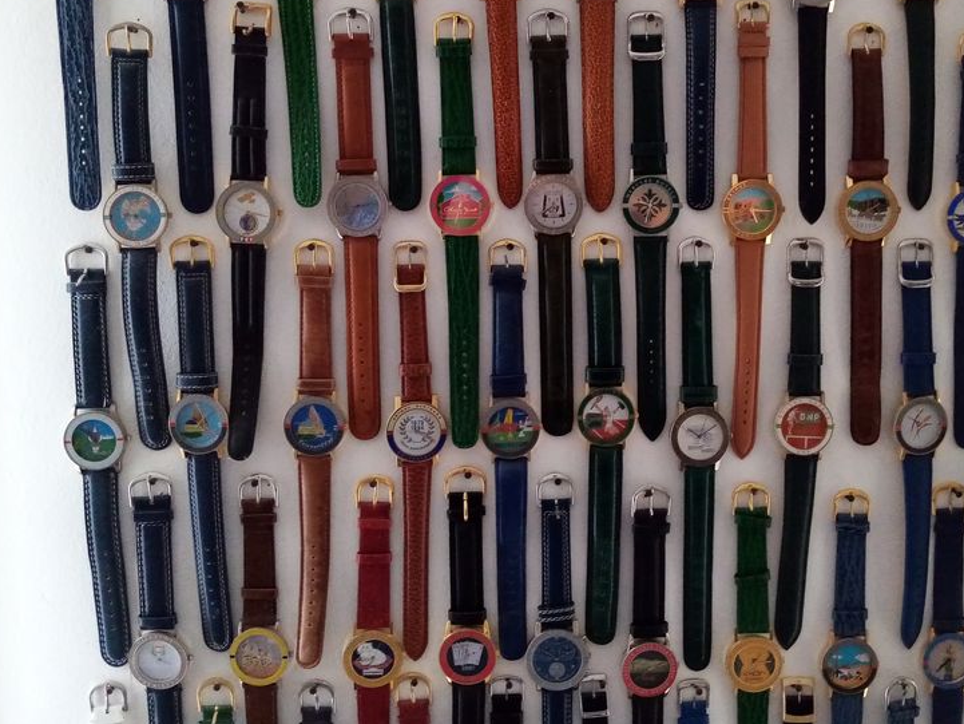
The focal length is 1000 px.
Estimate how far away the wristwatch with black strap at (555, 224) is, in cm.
56.3
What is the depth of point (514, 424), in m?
0.559
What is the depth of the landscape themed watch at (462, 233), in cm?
55.5
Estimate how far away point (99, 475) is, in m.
0.555
